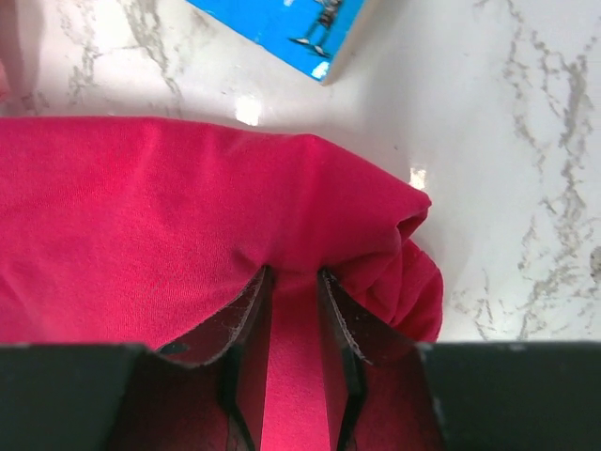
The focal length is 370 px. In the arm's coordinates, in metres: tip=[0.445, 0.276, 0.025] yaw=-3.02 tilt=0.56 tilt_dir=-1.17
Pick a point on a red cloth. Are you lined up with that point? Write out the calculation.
Red cloth: pixel (138, 223)
Where the gripper would land: (293, 277)
Offset right in the picture: about -0.059 m
Offset up in the picture: about 0.023 m
Picture right, in the arm's axes = (cos(yaw), sin(yaw)) = (cos(-3.02), sin(-3.02)) = (-0.993, -0.121)
Picture up, in the arm's axes = (-sin(yaw), cos(yaw)) = (0.121, -0.993)
Move = offset right * picture right + offset up * picture up = -0.059 * (-0.993, -0.121) + 0.023 * (0.121, -0.993) = (0.061, -0.016) m
New position = tip + move = (0.445, 0.276) + (0.061, -0.016) = (0.506, 0.260) m
Length of the move = sqrt(0.061^2 + (-0.016)^2) = 0.063 m
Lined up (within 0.02 m)? 0.063 >= 0.02, so no
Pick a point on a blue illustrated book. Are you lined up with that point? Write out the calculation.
Blue illustrated book: pixel (303, 32)
Where the gripper would land: (293, 277)
Offset right in the picture: about 0.007 m
Offset up in the picture: about 0.085 m
Picture right, in the arm's axes = (cos(yaw), sin(yaw)) = (cos(-3.02), sin(-3.02)) = (-0.993, -0.121)
Picture up, in the arm's axes = (-sin(yaw), cos(yaw)) = (0.121, -0.993)
Move = offset right * picture right + offset up * picture up = 0.007 * (-0.993, -0.121) + 0.085 * (0.121, -0.993) = (0.003, -0.085) m
New position = tip + move = (0.445, 0.276) + (0.003, -0.085) = (0.448, 0.191) m
Length of the move = sqrt(0.003^2 + (-0.085)^2) = 0.085 m
Lined up (within 0.02 m)? 0.085 >= 0.02, so no
